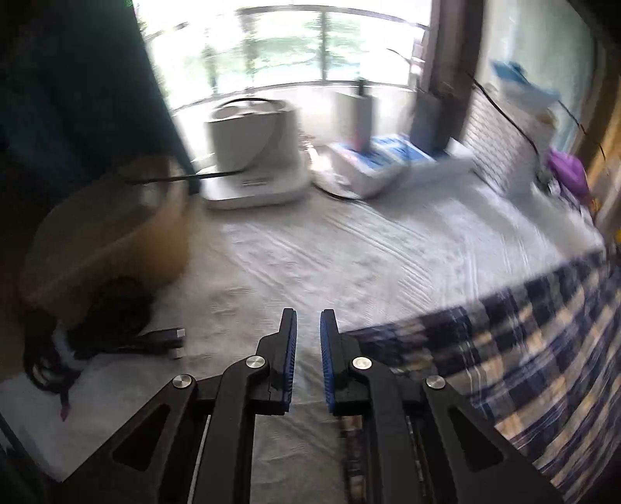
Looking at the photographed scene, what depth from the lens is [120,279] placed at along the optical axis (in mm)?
109

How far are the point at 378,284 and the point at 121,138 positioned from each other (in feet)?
0.734

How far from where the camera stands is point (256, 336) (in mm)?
131

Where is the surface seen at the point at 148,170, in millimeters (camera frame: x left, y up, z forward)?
(119, 65, 140)

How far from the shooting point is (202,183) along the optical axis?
204mm

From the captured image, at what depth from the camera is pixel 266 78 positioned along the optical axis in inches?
47.25

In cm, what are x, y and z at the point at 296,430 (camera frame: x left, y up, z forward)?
(0.6, -8.7, 9.8)

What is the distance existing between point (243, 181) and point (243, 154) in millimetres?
25

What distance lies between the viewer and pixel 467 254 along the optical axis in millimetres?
165

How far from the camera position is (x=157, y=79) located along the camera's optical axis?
10.9 cm

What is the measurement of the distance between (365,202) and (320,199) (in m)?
0.039

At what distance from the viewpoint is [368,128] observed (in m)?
0.195

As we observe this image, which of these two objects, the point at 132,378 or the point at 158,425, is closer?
the point at 158,425

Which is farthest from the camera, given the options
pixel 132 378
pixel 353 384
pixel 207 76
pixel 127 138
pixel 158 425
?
pixel 207 76

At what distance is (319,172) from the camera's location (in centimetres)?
22.5

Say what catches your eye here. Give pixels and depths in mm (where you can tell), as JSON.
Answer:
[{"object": "tan container", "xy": [104, 236], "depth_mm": 104}, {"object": "power strip", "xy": [372, 163], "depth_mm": 197}, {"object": "pants", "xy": [524, 349]}]

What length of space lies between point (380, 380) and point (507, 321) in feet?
0.421

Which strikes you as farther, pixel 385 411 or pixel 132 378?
pixel 132 378
